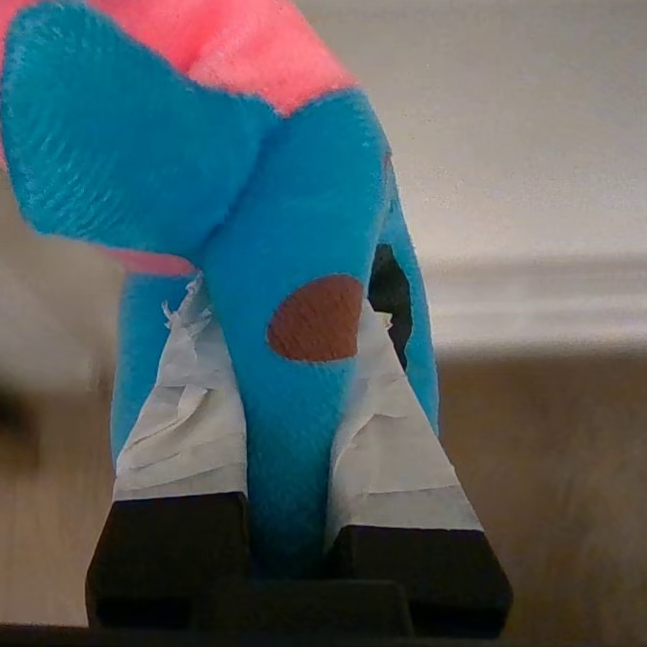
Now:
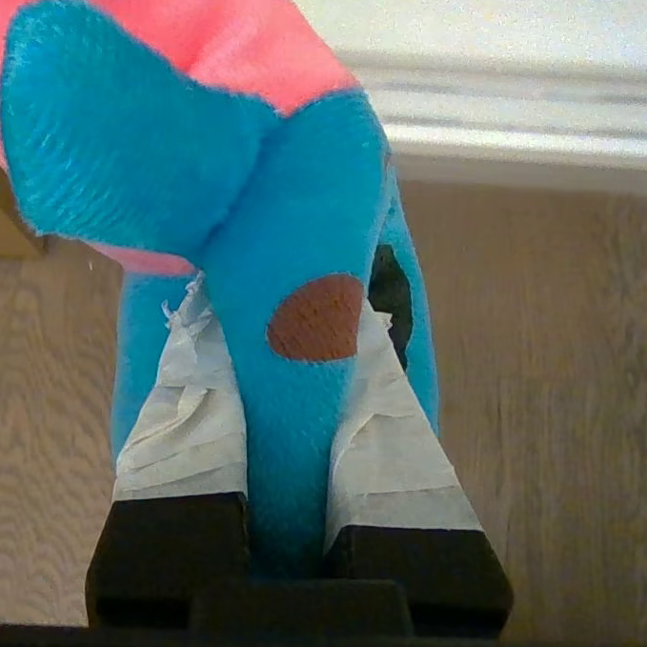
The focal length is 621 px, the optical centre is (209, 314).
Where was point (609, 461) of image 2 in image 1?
[567, 618]
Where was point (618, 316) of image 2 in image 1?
[559, 477]
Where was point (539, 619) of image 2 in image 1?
out of view
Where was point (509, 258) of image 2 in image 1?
[456, 433]
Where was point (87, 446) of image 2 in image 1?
out of view
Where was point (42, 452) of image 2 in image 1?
out of view
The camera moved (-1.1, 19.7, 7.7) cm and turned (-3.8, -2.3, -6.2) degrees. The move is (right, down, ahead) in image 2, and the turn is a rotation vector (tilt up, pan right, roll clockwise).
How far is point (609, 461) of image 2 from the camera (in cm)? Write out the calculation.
Same point in image 1: (567, 618)
Lens distortion: small
With the camera's turn undone = (567, 618) rotated by (3.8, 2.3, 6.2) degrees = (556, 612)
Shift in y = 612 - 461 = 151 px
Pixels from centre = 612 - 314 = 298 px
Depth = (focal length · move down - pixels from centre · move ahead) / shift = (621 · 19.7 - 298 · 7.7) / 151 = (12233.7 - 2294.6) / 151 = 9939.1 / 151 = 65.8 cm
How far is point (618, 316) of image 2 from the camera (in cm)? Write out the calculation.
Same point in image 1: (559, 477)
Lens distortion: small
With the camera's turn undone = (559, 477) rotated by (3.8, 2.3, 6.2) degrees = (568, 475)
Shift in y = 475 - 316 = 159 px
Pixels from centre = 475 - 314 = 161 px
Depth = (focal length · move down - pixels from centre · move ahead) / shift = (621 · 19.7 - 161 · 7.7) / 159 = (12233.7 - 1239.7) / 159 = 10994 / 159 = 69.1 cm
